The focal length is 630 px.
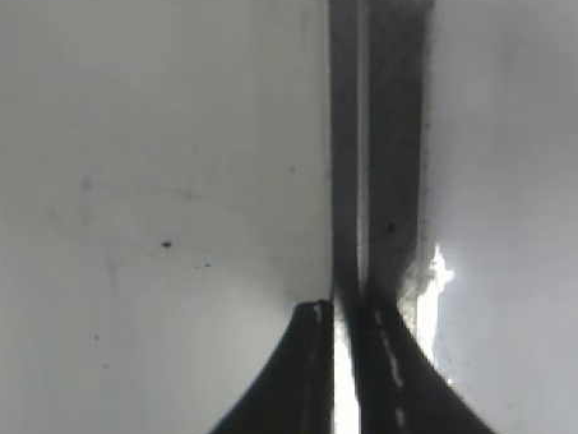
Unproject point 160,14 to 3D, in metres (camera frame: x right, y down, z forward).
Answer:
(-0.021, -0.034, 0.105)

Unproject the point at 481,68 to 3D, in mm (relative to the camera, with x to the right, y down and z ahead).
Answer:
(33, -25, 104)

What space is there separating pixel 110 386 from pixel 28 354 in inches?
0.70

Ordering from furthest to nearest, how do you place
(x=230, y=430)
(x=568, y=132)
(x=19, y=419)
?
(x=19, y=419)
(x=568, y=132)
(x=230, y=430)

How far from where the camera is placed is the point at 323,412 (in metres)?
0.098

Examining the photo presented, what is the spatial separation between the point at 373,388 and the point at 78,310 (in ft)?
0.214

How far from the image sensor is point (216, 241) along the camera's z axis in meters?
0.122

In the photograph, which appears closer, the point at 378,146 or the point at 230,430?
the point at 230,430

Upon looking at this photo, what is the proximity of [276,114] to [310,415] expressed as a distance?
2.05 inches

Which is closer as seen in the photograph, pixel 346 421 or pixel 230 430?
pixel 230 430

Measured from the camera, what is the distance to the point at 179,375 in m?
0.137

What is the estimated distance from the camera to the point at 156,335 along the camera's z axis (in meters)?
0.133

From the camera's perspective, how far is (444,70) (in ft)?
0.342

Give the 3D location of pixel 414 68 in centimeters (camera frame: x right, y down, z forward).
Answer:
(2.1, -2.5, 10.5)

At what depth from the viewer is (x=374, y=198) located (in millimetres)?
115

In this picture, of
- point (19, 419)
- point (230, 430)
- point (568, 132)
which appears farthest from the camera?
point (19, 419)

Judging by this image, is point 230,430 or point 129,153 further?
point 129,153

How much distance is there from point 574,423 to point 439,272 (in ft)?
0.153

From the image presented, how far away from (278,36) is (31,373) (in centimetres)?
8.9

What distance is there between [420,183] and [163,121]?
47 millimetres

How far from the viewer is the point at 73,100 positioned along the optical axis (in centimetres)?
11.3

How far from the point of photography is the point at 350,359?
0.426 ft

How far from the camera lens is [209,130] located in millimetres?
113
